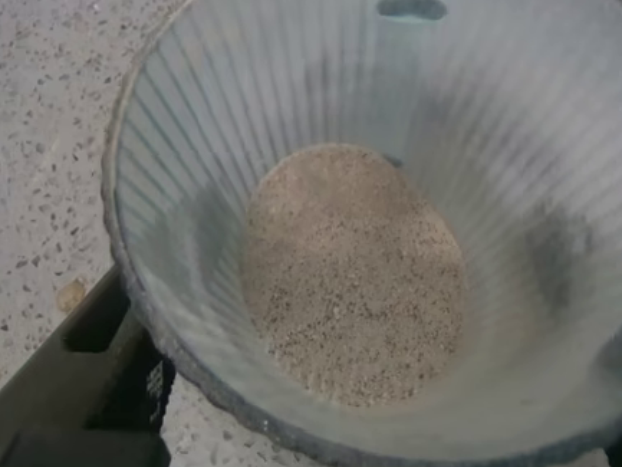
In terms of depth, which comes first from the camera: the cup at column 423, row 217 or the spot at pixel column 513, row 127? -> The spot at pixel column 513, row 127.
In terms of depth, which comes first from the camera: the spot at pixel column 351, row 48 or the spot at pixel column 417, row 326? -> The spot at pixel column 351, row 48.
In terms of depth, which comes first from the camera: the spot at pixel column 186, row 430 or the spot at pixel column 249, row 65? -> The spot at pixel column 249, row 65.
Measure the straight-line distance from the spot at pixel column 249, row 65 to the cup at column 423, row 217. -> Roughly 3.4 in.
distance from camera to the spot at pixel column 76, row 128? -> Roughly 7.4 in.
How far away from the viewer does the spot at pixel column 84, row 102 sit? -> Roughly 7.6 in.
